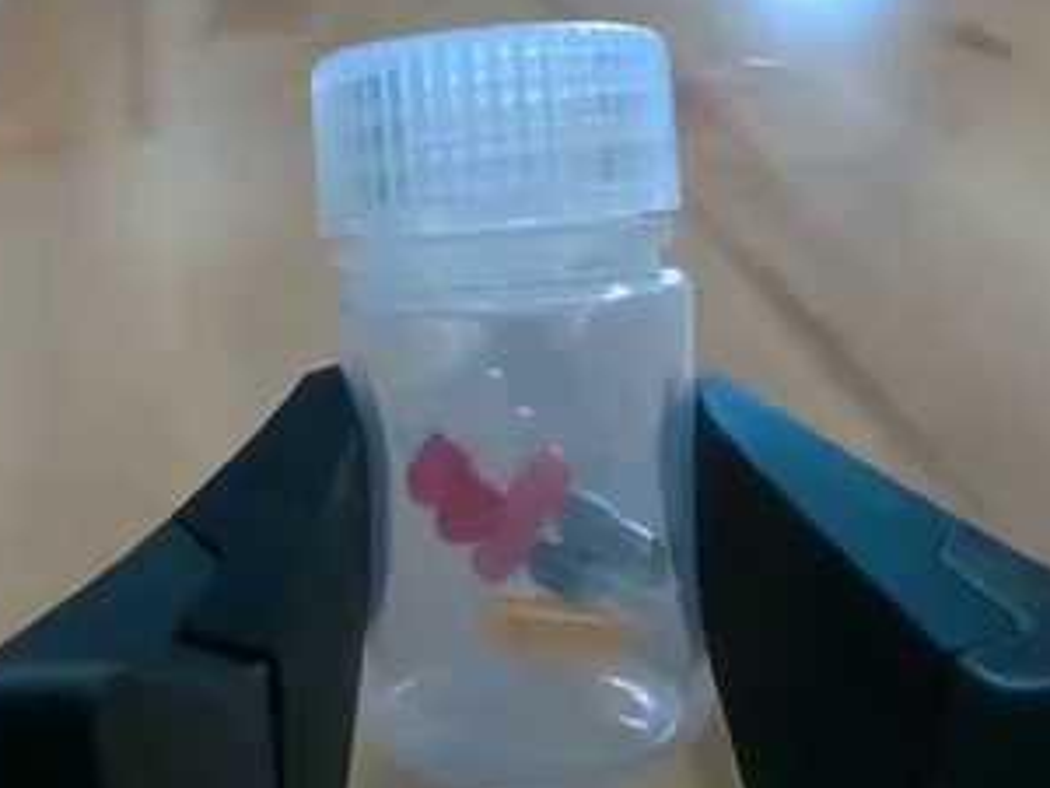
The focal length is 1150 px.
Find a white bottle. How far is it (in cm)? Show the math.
Pixel: (495, 131)
Edges: (368, 424), (689, 397)
Size in pixels = sqrt((689 - 368)^2 + (424 - 397)^2) = 322 px
Real size: about 2.7 cm
Distance from the camera = focal length * real size / size in pixels = 1150 * 2.7 / 322 = 9.6 cm
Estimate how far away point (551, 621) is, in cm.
9.4
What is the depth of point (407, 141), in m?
0.090
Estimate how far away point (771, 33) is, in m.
0.281
